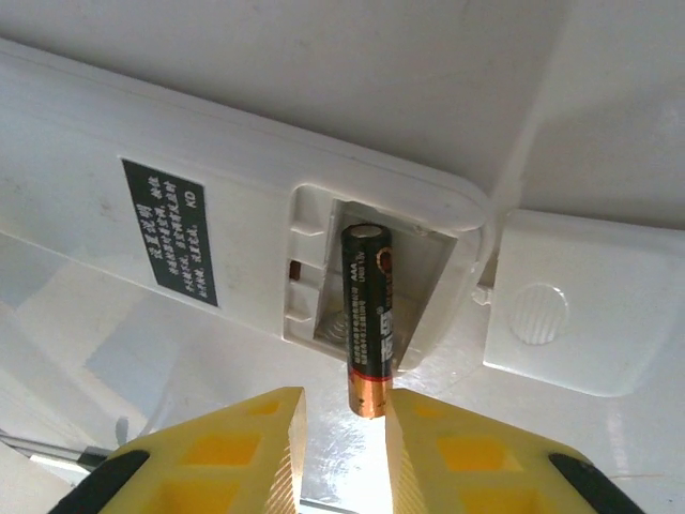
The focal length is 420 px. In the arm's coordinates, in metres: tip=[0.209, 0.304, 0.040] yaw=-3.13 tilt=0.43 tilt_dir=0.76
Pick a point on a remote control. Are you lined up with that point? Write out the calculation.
Remote control: pixel (161, 139)
Where the gripper would land: (349, 399)
Offset right in the picture ≈ -0.036 m
Offset up in the picture ≈ 0.054 m
Picture right, in the arm's axes = (cos(yaw), sin(yaw)) = (cos(-3.13), sin(-3.13)) = (-1.000, -0.012)
Picture up, in the arm's axes = (-sin(yaw), cos(yaw)) = (0.012, -1.000)
Move = offset right * picture right + offset up * picture up = -0.036 * (-1.000, -0.012) + 0.054 * (0.012, -1.000) = (0.037, -0.054) m
Target = tip + move = (0.209, 0.304) + (0.037, -0.054) = (0.246, 0.250) m
Length of the move = sqrt(0.037^2 + (-0.054)^2) = 0.065 m
Lined up (within 0.02 m)? 0.065 >= 0.02, so no
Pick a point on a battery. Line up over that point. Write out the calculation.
Battery: pixel (367, 311)
Where the gripper would land: (349, 399)
Offset right in the picture ≈ 0.001 m
Offset up in the picture ≈ 0.024 m
Picture right, in the arm's axes = (cos(yaw), sin(yaw)) = (cos(-3.13), sin(-3.13)) = (-1.000, -0.012)
Picture up, in the arm's axes = (-sin(yaw), cos(yaw)) = (0.012, -1.000)
Move = offset right * picture right + offset up * picture up = 0.001 * (-1.000, -0.012) + 0.024 * (0.012, -1.000) = (-0.001, -0.024) m
Target = tip + move = (0.209, 0.304) + (-0.001, -0.024) = (0.208, 0.280) m
Length of the move = sqrt((-0.001)^2 + (-0.024)^2) = 0.024 m
Lined up already (within 0.02 m)? 0.024 >= 0.02, so no
